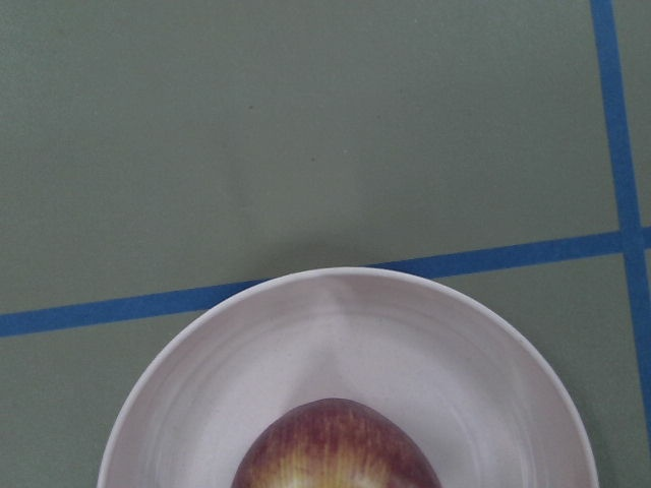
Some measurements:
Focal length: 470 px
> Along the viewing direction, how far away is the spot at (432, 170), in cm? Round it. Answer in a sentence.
From the viewpoint of this photo, the spot at (432, 170) is 21 centimeters away.
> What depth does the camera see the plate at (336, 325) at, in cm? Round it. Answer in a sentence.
Seen from the camera, the plate at (336, 325) lies at a depth of 20 centimeters.
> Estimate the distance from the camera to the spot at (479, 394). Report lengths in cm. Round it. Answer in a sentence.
From the lens, the spot at (479, 394) is about 20 centimeters away.
